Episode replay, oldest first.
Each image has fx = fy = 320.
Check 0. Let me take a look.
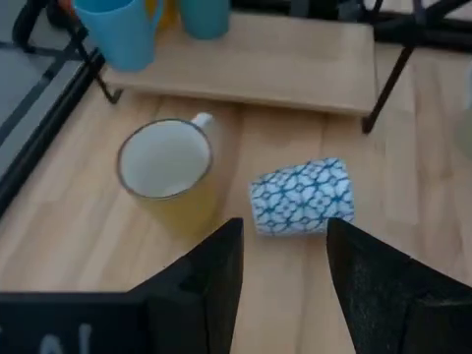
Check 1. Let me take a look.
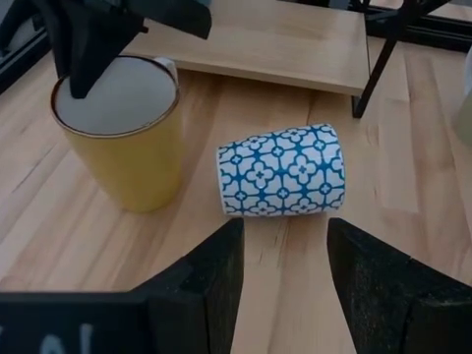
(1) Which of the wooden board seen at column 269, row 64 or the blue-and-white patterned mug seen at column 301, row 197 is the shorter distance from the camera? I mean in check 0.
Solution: The blue-and-white patterned mug
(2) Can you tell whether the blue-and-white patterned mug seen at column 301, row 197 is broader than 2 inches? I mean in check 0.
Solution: Yes
